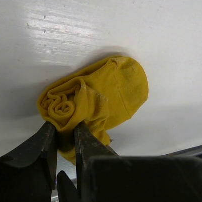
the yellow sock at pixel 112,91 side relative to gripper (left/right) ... right
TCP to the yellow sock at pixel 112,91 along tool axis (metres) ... 0.021
